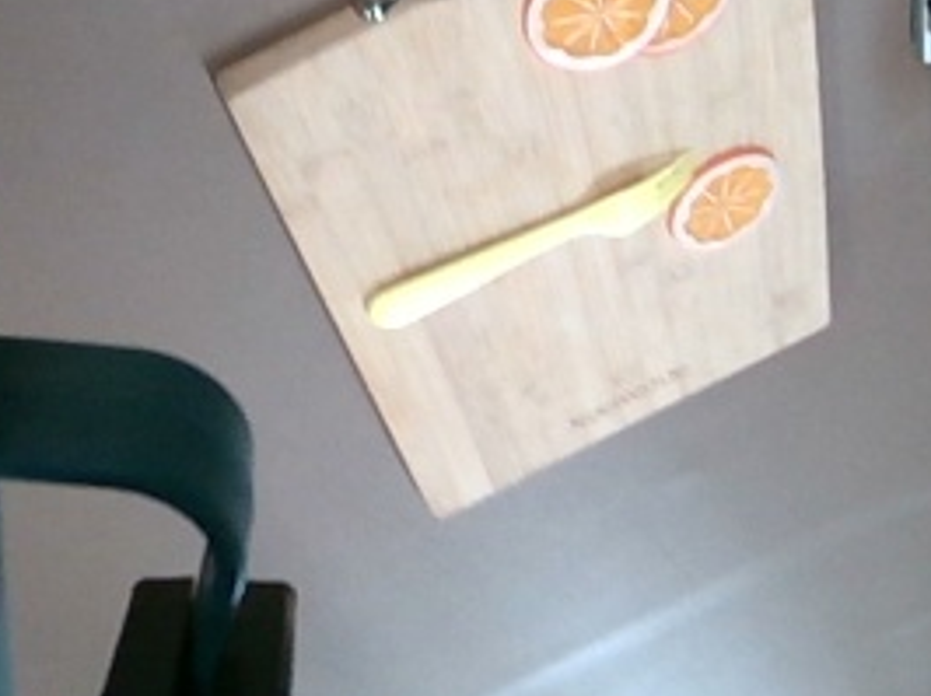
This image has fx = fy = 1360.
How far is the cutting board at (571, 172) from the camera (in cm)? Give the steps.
Actual span ≈ 23.7 cm
Edges: (320, 293), (812, 57)
Span in the image = √((812 − 320)² + (293 − 57)²) = 546 px
Distance from the camera = focal length × actual span ÷ span in the image = 1360 × 23.7 ÷ 546 = 59.0 cm
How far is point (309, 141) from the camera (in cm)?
52.4
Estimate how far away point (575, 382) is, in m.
0.689
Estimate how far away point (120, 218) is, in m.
0.540
